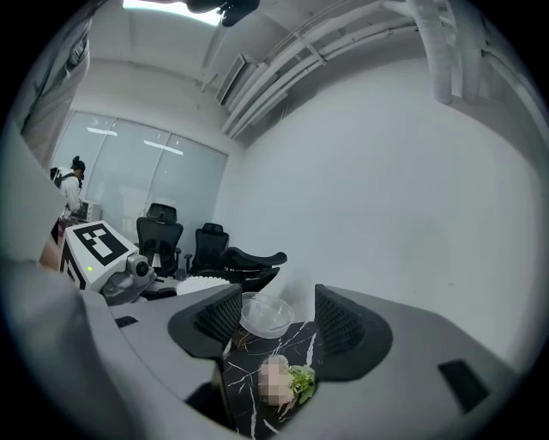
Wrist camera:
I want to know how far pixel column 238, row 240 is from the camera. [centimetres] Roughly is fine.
Somewhere near 179 centimetres.
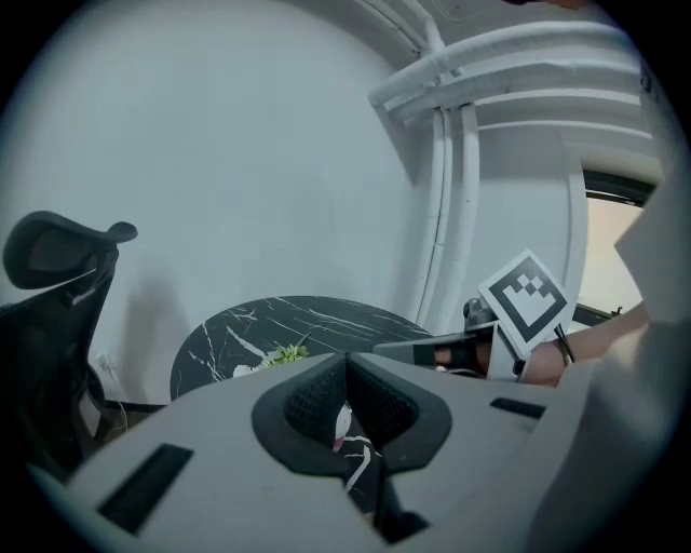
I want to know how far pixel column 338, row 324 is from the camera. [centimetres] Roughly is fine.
Somewhere near 59 centimetres.
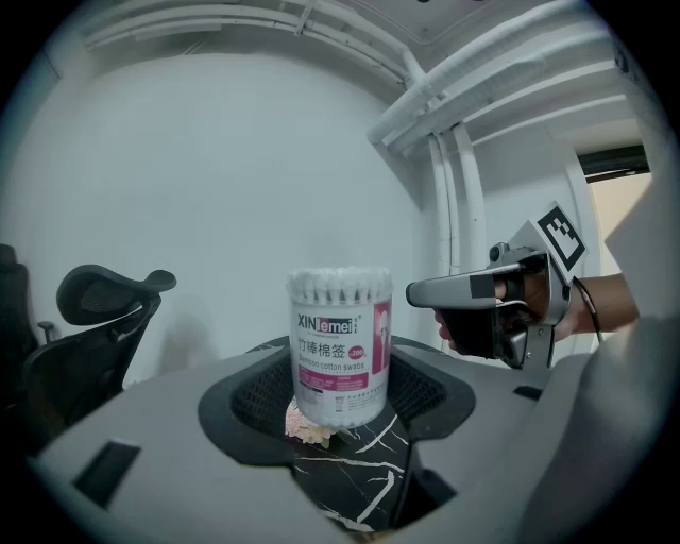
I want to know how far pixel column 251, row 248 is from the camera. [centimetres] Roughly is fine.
Somewhere near 69 centimetres.
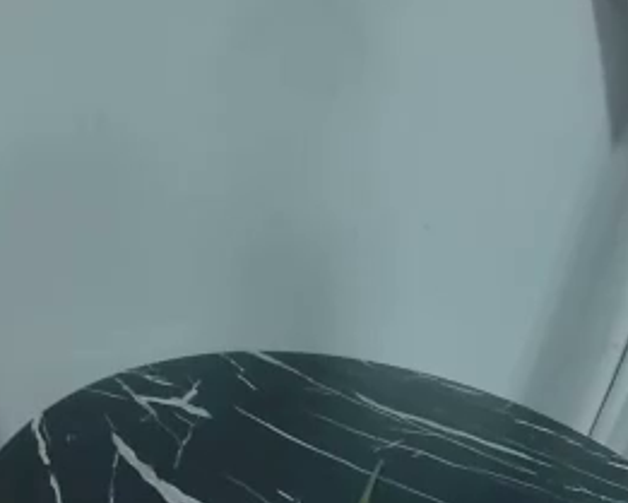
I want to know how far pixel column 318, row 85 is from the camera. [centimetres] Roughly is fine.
Somewhere near 63 centimetres.
